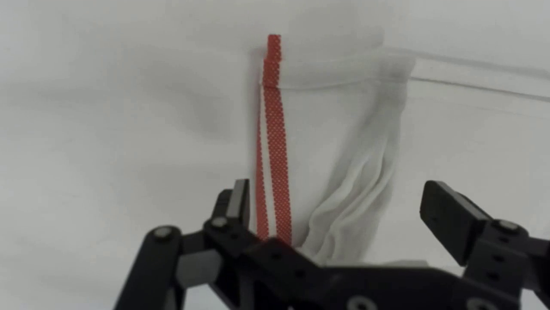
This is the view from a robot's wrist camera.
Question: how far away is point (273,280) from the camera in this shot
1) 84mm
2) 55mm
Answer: 1

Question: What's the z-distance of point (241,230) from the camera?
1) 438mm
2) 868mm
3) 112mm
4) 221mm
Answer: 3

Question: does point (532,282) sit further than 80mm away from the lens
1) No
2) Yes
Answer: 2

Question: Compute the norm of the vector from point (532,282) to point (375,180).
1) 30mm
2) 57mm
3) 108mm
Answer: 3

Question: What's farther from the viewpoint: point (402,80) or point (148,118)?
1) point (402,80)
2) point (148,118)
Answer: 1

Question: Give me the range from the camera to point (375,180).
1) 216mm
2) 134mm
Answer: 1

